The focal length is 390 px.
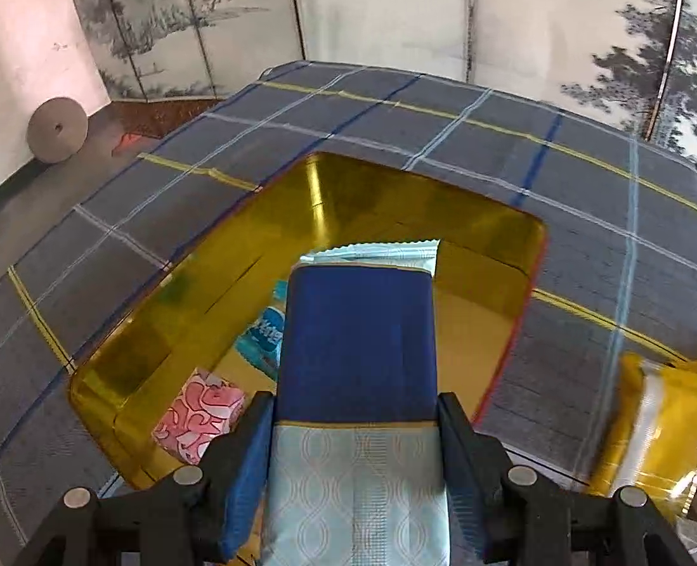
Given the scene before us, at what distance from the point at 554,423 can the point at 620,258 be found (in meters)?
0.155

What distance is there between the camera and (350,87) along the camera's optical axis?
1.607 feet

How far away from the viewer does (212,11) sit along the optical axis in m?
1.057

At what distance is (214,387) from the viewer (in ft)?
0.601

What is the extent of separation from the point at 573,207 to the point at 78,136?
2911 millimetres

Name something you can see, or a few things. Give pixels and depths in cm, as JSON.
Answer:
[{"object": "blue-and-silver snack pack", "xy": [358, 340], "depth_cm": 12.2}]

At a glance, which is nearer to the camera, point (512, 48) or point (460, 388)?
point (460, 388)

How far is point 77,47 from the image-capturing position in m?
1.896

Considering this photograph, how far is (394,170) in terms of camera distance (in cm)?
25.0

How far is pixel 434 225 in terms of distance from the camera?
26.3 cm

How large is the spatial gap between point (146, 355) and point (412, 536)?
0.186m

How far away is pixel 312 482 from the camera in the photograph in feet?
0.314

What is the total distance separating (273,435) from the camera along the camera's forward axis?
10.4 centimetres

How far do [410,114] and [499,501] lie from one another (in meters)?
0.428

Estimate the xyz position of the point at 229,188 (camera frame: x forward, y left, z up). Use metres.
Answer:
(0.345, 0.111, 0.089)

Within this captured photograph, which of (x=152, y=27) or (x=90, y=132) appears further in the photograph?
(x=90, y=132)

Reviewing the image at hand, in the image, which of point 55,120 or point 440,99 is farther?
point 55,120

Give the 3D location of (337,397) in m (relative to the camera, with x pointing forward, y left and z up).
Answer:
(0.110, 0.003, -0.033)
